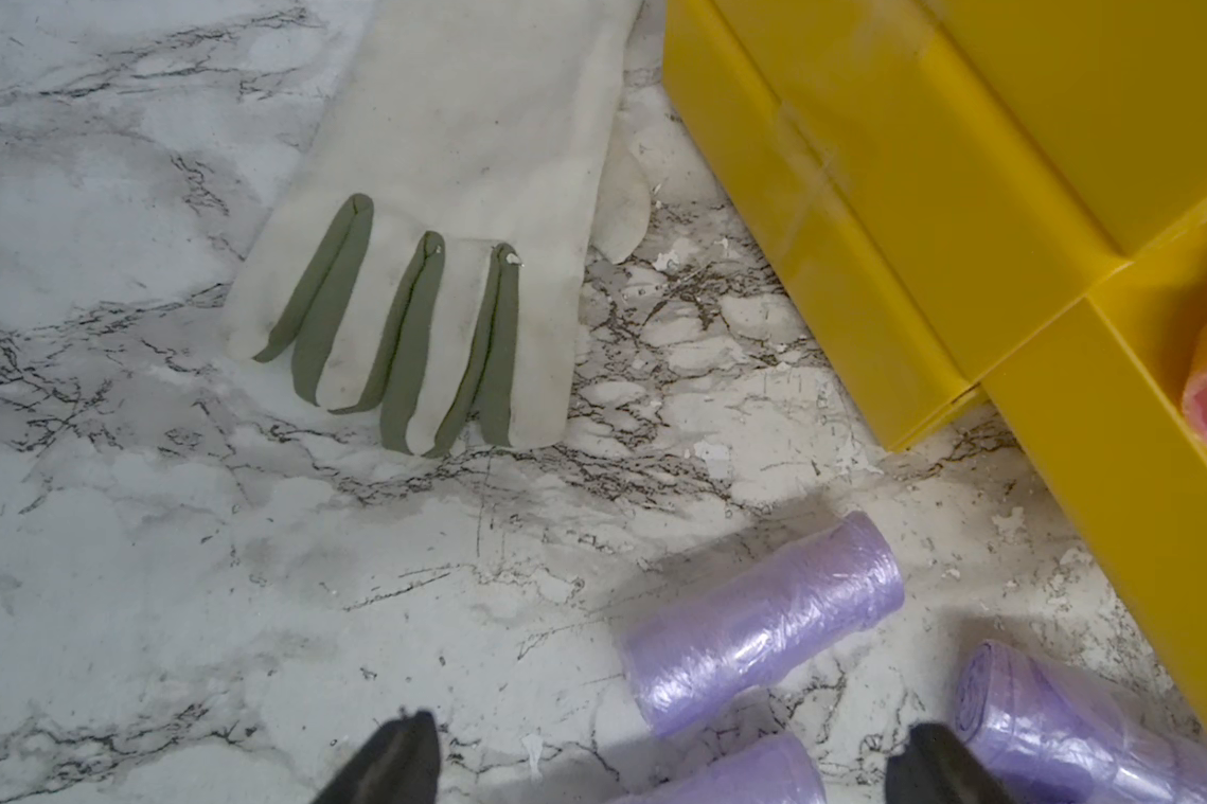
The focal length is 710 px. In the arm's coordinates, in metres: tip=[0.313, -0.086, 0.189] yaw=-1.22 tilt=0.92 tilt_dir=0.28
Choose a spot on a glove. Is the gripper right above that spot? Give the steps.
Glove: pixel (464, 162)
Where the gripper would land: (611, 725)
Gap right in the image ≈ -0.074 m
Gap up in the image ≈ 0.220 m
Image right, in the arm's axes = (cos(yaw), sin(yaw)) = (cos(-1.22), sin(-1.22)) = (0.344, -0.939)
Image up, in the arm's axes = (-sin(yaw), cos(yaw)) = (0.939, 0.344)
Move = gap right * image right + gap up * image up = -0.074 * (0.344, -0.939) + 0.220 * (0.939, 0.344) = (0.181, 0.145) m
Goal = tip + move = (0.313, -0.086) + (0.181, 0.145) = (0.494, 0.059) m
Distance to move = sqrt(0.181^2 + 0.145^2) = 0.232 m
Lined up (within 0.02 m)? 0.232 >= 0.02, so no
